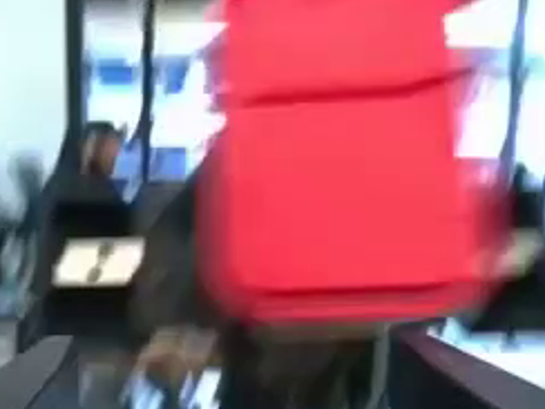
| camera depth of the red tin at (338, 135) | 4.9 inches |
| nearest to cam (the spot at (54, 231)|the spot at (396, 392)) | The spot at (396, 392) |
| lens-to-spot at (289, 86) distance | 4.9 inches |
| depth excess of the spot at (526, 101) over the spot at (412, 340) | 160.9 inches |
| range to the spot at (90, 34) | 122.8 inches |
| measured distance the spot at (90, 34) to the spot at (54, 231) | 119.9 inches |
